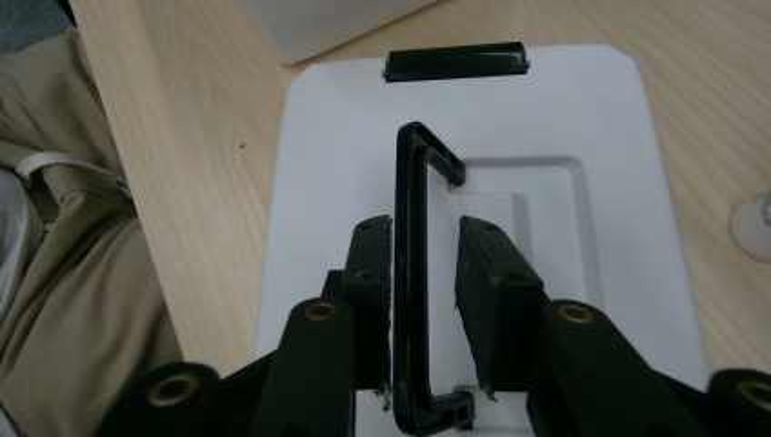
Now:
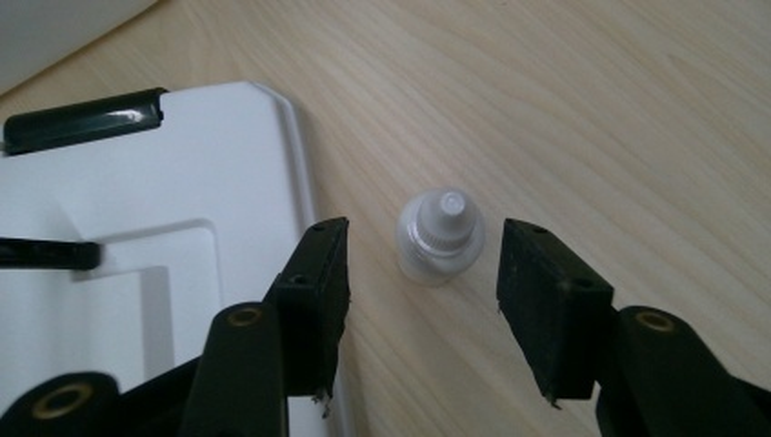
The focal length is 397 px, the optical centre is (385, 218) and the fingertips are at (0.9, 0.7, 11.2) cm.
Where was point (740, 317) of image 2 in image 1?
out of view
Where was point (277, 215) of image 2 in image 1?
[645, 164]
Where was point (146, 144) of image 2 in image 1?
[513, 87]
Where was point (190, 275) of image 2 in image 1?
[548, 207]
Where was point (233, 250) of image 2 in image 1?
[602, 188]
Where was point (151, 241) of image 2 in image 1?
[512, 171]
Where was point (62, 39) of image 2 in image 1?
out of view
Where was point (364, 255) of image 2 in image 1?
[691, 223]
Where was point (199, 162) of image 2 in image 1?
[564, 108]
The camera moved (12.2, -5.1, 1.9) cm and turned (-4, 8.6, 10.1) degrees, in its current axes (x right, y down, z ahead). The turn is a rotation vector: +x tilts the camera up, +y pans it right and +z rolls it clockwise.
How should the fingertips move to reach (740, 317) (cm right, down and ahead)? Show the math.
In image 1: out of view, so can't triangulate
Depth by eye ≈ 17.2 cm
Right of the camera ≈ 15.6 cm
Down from the camera ≈ 4.4 cm
From the fingertips = (right, down, depth) − fingertips = (15.6, 4.4, 17.2) − (0.9, 0.7, 11.2) = (14.7, 3.7, 6.0) cm
If I closed now, would that point be between the fingertips? no
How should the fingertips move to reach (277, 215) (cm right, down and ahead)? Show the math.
In image 1: (645, 164)
Lens distortion: small
Corrected for the turn = (645, 164) rotated by (4, -8.6, -10.1) degrees = (556, 104)
Shift in x = 556 − 277 = 279 px
Pixels from centre = 556 − 385 = 171 px
Depth = (focal length × move right − pixels from centre × move ahead) ÷ shift = (397 × 12.2 − 171 × 1.9) ÷ 279 = (4843.4 − 324.9) ÷ 279 = 4518.5 ÷ 279 = 16.2 cm
Right of the camera = (x − centre x) × depth ÷ focal length = (277 − 385) × 16.2 ÷ 397 = -4.4 cm
Down from the camera = (y − centre y) × depth ÷ focal length = (215 − 218) × 16.2 ÷ 397 = -0.1 cm
From the fingertips = (right, down, depth) − fingertips = (-4.4, -0.1, 16.2) − (0.9, 0.7, 11.2) = (-5.3, -0.8, 5.0) cm
If I closed now, would that point be between the fingertips? no
